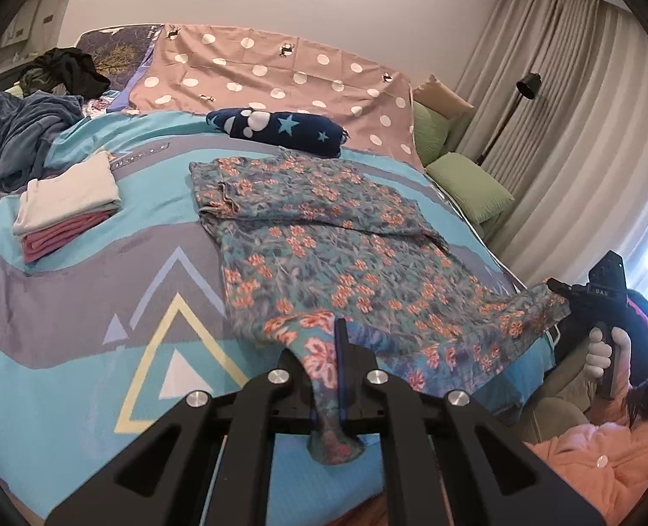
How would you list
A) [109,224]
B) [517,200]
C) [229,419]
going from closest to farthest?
[229,419]
[109,224]
[517,200]

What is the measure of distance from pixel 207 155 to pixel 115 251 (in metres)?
0.27

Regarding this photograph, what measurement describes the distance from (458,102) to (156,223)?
5.816ft

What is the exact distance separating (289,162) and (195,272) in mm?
347

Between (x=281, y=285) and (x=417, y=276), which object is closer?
(x=281, y=285)

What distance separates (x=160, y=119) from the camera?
23.44 inches

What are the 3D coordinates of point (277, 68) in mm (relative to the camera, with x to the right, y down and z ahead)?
(-221, -924, 983)

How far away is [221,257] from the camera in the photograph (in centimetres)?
26.8

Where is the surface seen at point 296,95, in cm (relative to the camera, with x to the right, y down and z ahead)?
(-12.9, -77.1, 102.6)

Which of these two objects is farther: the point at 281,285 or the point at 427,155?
the point at 427,155

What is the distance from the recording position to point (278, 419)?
66mm

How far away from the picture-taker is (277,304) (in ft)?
0.80

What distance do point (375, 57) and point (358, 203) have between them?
1.34 m

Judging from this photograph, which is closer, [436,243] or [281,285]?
[281,285]

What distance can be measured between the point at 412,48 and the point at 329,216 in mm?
1618

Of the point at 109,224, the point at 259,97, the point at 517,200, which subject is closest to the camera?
the point at 109,224

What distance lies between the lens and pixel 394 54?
1185 mm

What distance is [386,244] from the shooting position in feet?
1.33

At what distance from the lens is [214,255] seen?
0.891 ft

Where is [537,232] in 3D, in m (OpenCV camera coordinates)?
(1.166, -0.163, 1.073)

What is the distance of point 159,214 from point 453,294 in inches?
17.38

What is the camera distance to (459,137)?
59.27 inches

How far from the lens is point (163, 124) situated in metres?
0.59
